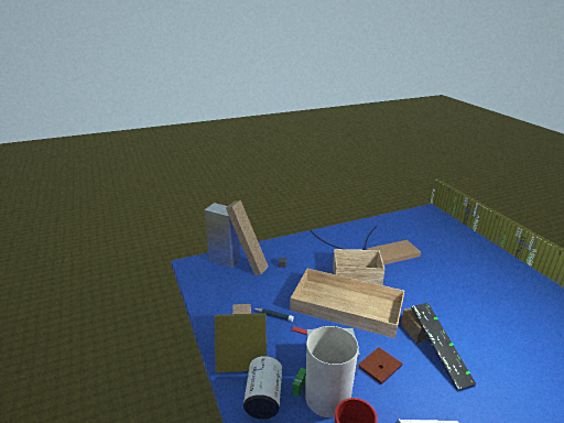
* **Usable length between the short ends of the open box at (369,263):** 13 cm
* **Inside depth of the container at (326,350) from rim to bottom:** 15 cm
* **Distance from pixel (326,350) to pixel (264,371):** 14 cm
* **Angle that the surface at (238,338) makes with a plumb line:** 30°
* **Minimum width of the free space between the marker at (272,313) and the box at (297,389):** 18 cm
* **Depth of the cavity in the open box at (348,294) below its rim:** 4 cm
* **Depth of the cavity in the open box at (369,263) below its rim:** 6 cm
